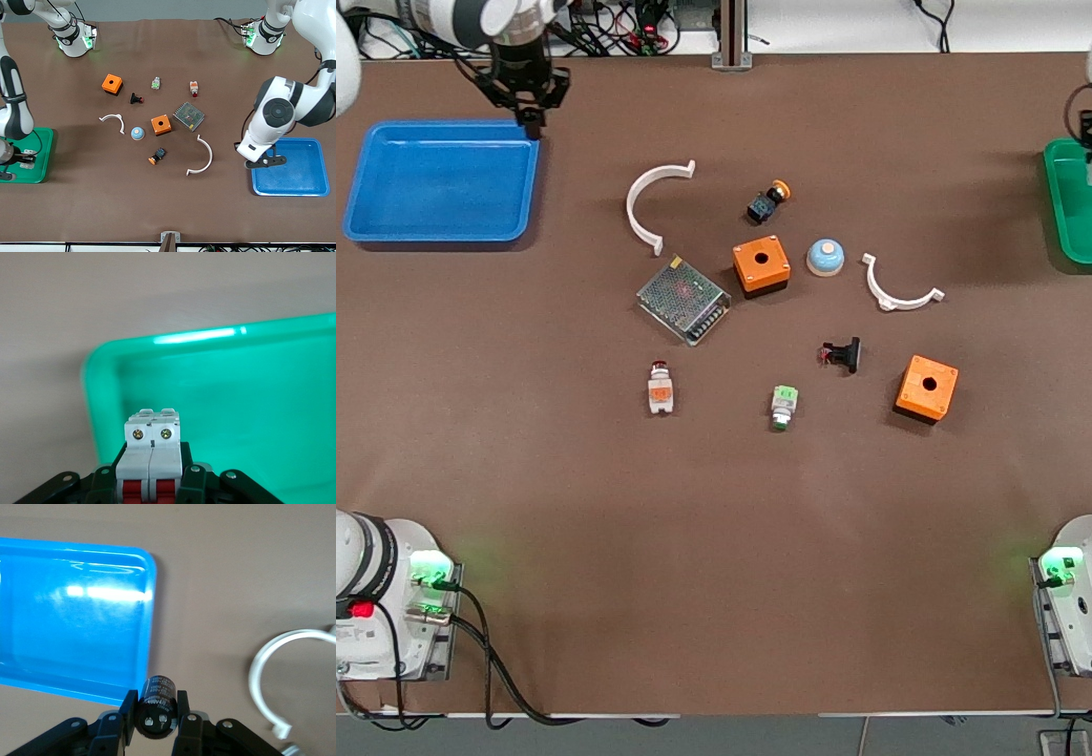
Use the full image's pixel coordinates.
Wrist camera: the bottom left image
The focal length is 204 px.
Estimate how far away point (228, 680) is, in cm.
34.7
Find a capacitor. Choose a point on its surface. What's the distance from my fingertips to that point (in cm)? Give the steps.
Where the fingertips would meet: pixel (156, 709), depth: about 16.4 cm
Capacitor: pixel (157, 699), depth: about 14.0 cm
Ahead = object depth - fingertip depth = 14.0 - 16.4 = -2.4 cm
Right of the fingertips: about 0.2 cm
Down from the fingertips: about -1.6 cm
Total distance = sqrt(ahead^2 + right^2 + down^2) = sqrt((-2.4)^2 + 0.2^2 + (-1.6)^2) = 2.9 cm
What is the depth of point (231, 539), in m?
0.32
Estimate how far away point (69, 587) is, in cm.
36.3
